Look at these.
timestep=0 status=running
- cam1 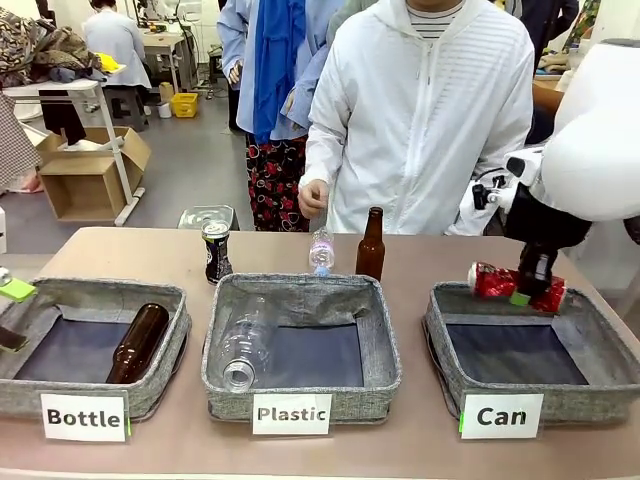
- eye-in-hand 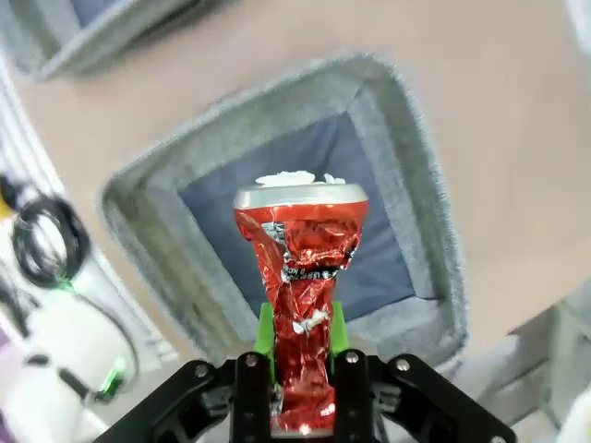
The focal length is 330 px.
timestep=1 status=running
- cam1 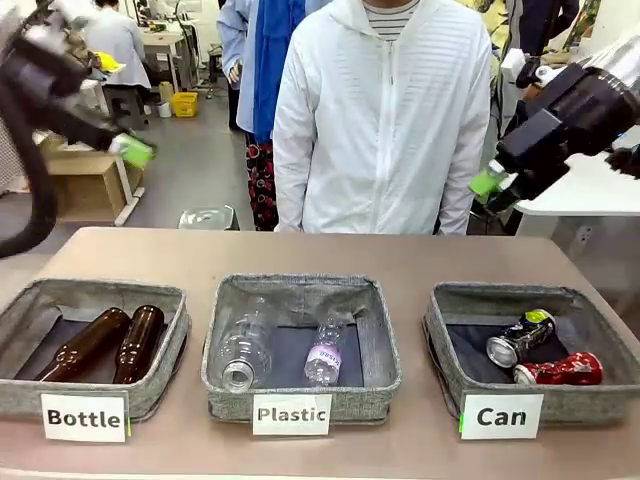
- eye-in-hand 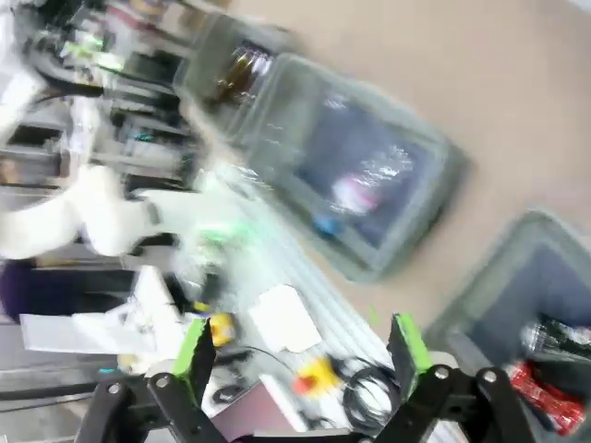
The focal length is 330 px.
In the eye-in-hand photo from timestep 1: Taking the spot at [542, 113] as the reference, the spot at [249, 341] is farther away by 55.4cm.
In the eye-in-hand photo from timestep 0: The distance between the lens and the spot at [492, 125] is 28.4cm.
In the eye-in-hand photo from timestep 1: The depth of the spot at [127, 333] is 109.1cm.
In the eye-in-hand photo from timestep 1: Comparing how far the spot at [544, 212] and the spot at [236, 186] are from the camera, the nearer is the spot at [544, 212].
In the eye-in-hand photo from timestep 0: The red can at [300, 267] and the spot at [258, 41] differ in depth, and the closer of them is the red can at [300, 267].
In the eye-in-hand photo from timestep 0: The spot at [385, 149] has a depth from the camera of 27.2cm.
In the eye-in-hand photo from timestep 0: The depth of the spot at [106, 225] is 20.7cm.
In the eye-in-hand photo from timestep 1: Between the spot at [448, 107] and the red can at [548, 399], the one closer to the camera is the red can at [548, 399].
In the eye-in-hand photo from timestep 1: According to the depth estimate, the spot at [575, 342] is 26.6cm from the camera.
